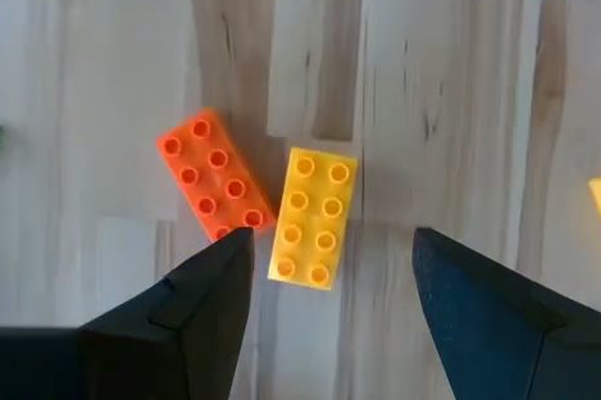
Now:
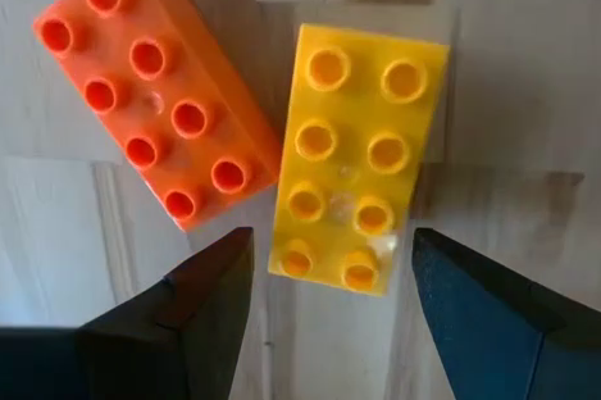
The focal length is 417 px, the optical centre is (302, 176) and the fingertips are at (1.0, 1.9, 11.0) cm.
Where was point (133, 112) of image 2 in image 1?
[203, 185]
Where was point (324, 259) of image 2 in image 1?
[300, 267]
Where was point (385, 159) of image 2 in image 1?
[331, 210]
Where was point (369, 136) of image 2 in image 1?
[323, 199]
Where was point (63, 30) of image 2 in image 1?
[176, 144]
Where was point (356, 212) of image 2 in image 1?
[317, 238]
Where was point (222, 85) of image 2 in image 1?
[250, 173]
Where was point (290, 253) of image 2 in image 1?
[281, 263]
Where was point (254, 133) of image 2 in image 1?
[264, 198]
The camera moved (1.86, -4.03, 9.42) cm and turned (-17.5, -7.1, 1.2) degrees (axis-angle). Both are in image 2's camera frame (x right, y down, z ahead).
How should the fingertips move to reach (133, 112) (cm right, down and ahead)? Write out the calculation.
Same point in image 1: (203, 185)
Lens distortion: small
Corrected for the turn = (203, 185) rotated by (17.5, 7.1, -1.2) degrees = (253, 57)
Parallax in x = 253 − 133 = 120 px
Pixels from centre = 253 − 302 = -49 px
Depth = (focal length × move right − pixels from centre × move ahead) / parallax = (417 × 1.86 − (-49) × 9.42) / 120 = (775.62 − (-461.58)) / 120 = 1237.2 / 120 = 10.3 cm
Right of the camera = (x − centre x) × depth / focal length = (133 − 302) × 10.3 / 417 = -4.2 cm
Down from the camera = (y − centre y) × depth / focal length = (112 − 176) × 10.3 / 417 = -1.6 cm
From the fingertips = (right, down, depth) − fingertips = (-4.2, -1.6, 10.3) − (1.0, 1.9, 11.0) = (-5.2, -3.5, -0.7) cm
Between the fingers? no
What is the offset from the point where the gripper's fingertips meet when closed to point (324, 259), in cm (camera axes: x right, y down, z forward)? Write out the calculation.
Same point in image 1: (300, 267)
Lens distortion: small
Corrected for the turn = (300, 267) rotated by (17.5, 7.1, -1.2) degrees = (352, 138)
Parallax in y = 138 − 259 = -121 px
Pixels from centre = 138 − 176 = -38 px
Depth = (focal length × move down − pixels from centre × move ahead) / parallax = (417 × (-4.03) − (-38) × 9.42) / (-121) = (-1680.51 − (-357.96)) / (-121) = -1322.55 / (-121) = 10.9 cm
Right of the camera = (x − centre x) × depth / focal length = (324 − 302) × 10.9 / 417 = 0.6 cm
Down from the camera = (y − centre y) × depth / focal length = (259 − 176) × 10.9 / 417 = 2.2 cm
From the fingertips = (right, down, depth) − fingertips = (0.6, 2.2, 10.9) − (1.0, 1.9, 11.0) = (-0.4, 0.3, -0.1) cm
Between the fingers? yes
